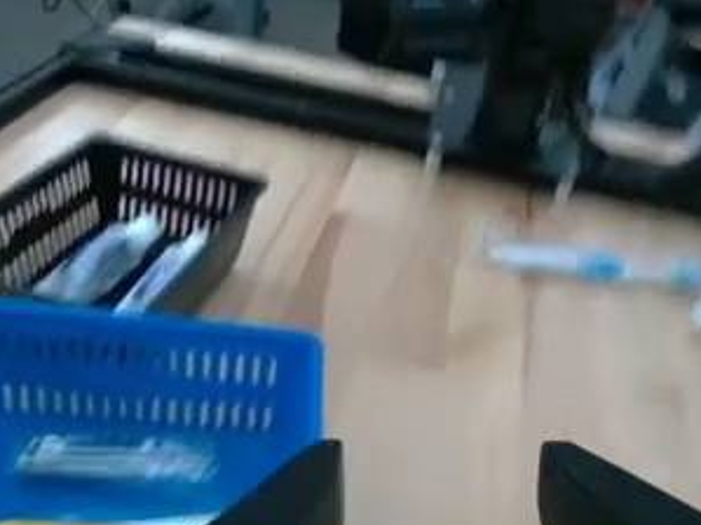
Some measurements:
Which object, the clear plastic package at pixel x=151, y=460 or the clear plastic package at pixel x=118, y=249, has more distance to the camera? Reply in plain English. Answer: Of the two, the clear plastic package at pixel x=151, y=460 and the clear plastic package at pixel x=118, y=249, the farther is the clear plastic package at pixel x=118, y=249.
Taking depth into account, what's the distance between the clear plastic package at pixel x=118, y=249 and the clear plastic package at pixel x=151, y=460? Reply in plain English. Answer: From the clear plastic package at pixel x=118, y=249 to the clear plastic package at pixel x=151, y=460 it is 140 mm.
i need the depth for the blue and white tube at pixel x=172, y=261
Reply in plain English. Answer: The distance between the lens and the blue and white tube at pixel x=172, y=261 is 393 mm.
